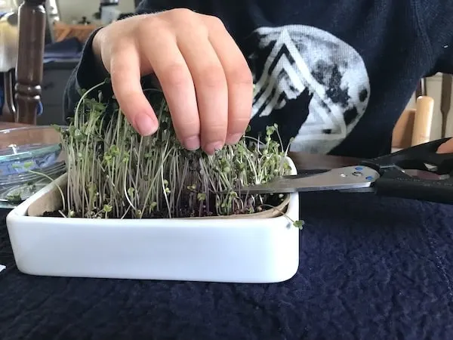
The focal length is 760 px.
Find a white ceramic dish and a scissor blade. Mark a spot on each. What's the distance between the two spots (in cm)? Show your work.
White ceramic dish: pixel (156, 246), depth ≈ 37.5 cm
Scissor blade: pixel (318, 181), depth ≈ 41.1 cm
Gap in the image plane ≈ 9.0 cm
Depth gap = 41.1 − 37.5 = 3.6 cm
Total distance = √(gap in the image plane² + depth gap²) = √(9.0² + 3.6²) = 9.7 cm
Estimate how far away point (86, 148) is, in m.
0.43
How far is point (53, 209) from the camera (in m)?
0.42
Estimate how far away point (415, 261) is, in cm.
40.1
